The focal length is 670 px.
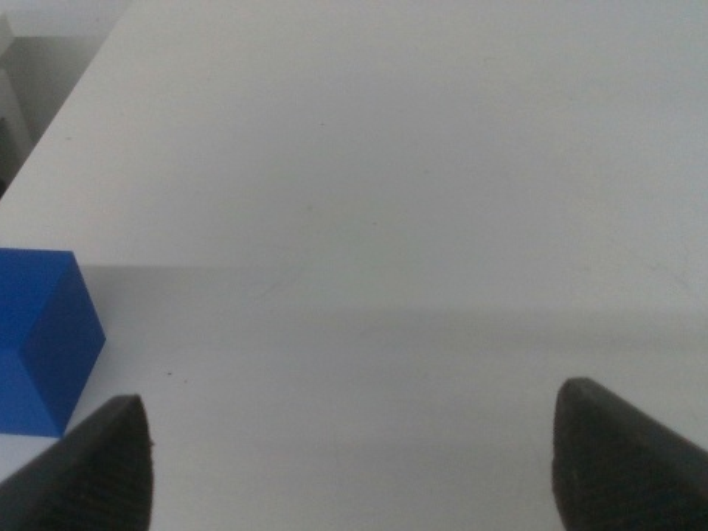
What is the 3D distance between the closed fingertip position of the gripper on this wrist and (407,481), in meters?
0.112

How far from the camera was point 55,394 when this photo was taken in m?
0.231

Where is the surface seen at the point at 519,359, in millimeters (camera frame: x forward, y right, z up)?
(262, 65, -37)

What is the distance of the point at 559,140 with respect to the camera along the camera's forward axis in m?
0.389

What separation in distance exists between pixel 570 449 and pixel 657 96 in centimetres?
37.8

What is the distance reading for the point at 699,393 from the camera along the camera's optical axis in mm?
248

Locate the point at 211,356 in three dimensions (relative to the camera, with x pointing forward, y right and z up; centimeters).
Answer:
(26.6, -5.7, -3.6)

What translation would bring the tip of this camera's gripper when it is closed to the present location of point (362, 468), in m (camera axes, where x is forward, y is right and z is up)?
(0.107, 0.001, -0.039)

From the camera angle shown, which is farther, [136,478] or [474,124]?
[474,124]

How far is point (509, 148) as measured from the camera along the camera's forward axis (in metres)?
0.382

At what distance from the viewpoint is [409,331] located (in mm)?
275

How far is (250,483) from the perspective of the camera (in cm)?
22.2

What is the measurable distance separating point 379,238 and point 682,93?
0.243 m

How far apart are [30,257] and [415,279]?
0.156 metres

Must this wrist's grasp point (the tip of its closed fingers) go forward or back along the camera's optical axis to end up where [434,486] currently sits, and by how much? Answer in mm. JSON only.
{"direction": "forward", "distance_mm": 102}

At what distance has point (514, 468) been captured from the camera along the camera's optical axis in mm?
225

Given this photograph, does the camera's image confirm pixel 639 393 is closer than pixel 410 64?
Yes

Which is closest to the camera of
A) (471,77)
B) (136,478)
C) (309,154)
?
(136,478)

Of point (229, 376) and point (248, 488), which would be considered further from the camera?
point (229, 376)

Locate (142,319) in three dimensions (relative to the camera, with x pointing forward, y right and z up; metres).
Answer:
(0.282, -0.090, -0.023)

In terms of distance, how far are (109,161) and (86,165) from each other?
1.3 centimetres

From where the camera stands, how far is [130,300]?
0.291 m

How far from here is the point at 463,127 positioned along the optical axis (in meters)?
0.403

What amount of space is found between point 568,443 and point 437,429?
12.9 centimetres

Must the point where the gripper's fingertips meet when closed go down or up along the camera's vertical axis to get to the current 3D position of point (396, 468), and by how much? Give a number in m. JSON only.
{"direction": "down", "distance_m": 0.039}

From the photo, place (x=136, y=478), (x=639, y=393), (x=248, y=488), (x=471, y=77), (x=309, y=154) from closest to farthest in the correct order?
(x=136, y=478) → (x=248, y=488) → (x=639, y=393) → (x=309, y=154) → (x=471, y=77)

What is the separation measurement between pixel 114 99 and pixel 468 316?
288mm
